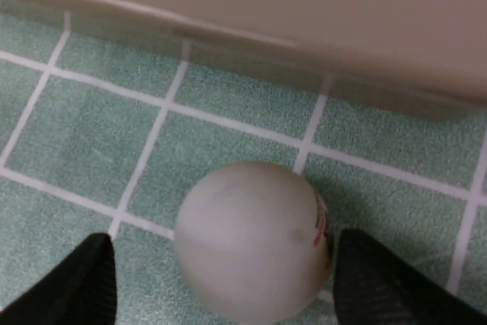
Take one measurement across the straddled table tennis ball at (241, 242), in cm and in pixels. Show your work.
Actual size ≈ 3.6 cm
Edge pixels: (174, 242), (330, 242)
Size in pixels = 330 - 174 = 156 px
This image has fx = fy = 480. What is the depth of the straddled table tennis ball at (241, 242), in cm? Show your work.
Distance = focal length · actual size / size in pixels = 480 · 3.6 / 156 = 11.1 cm
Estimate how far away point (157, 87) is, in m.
0.159
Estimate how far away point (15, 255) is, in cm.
15.0
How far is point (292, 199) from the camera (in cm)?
10.7
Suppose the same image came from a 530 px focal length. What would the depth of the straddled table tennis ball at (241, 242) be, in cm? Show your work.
Distance = focal length · actual size / size in pixels = 530 · 3.6 / 156 = 12.2 cm
